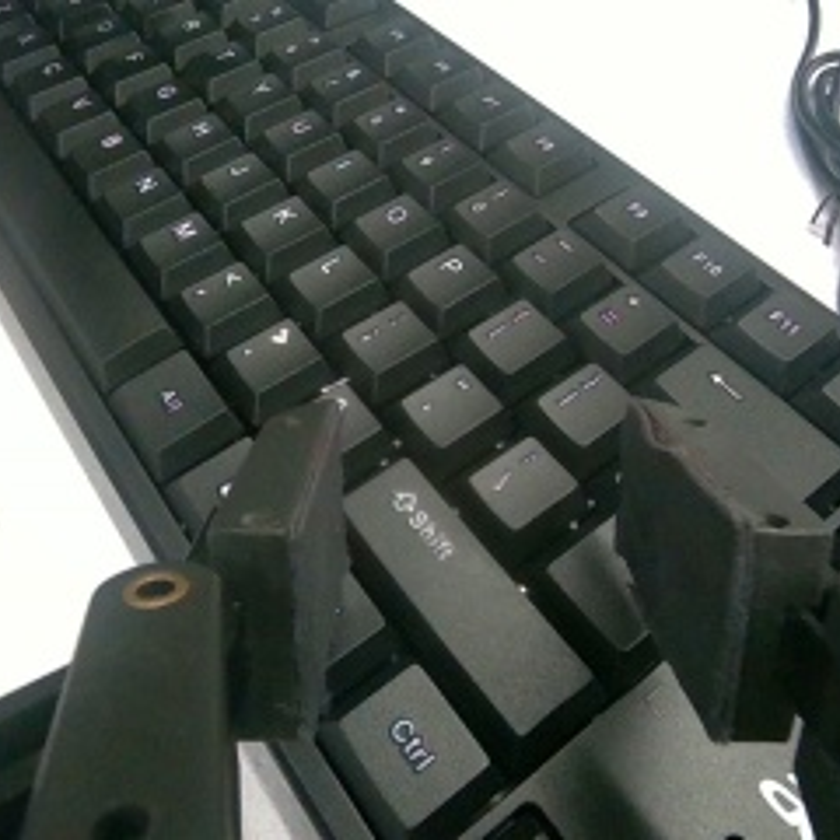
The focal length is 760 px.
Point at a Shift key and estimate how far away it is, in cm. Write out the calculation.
Position in the image: (505, 670)
Edge pixels: (358, 494), (560, 736)
Apparent size = √((560 − 358)² + (736 − 494)²) = 315 px
Physical size ≈ 4.6 cm
Depth = focal length × physical size / apparent size = 760 × 4.6 / 315 = 11.1 cm
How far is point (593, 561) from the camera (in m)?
0.115
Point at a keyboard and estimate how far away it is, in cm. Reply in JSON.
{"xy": [288, 218], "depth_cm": 15.8}
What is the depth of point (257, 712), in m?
0.076
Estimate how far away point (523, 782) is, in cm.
10.3
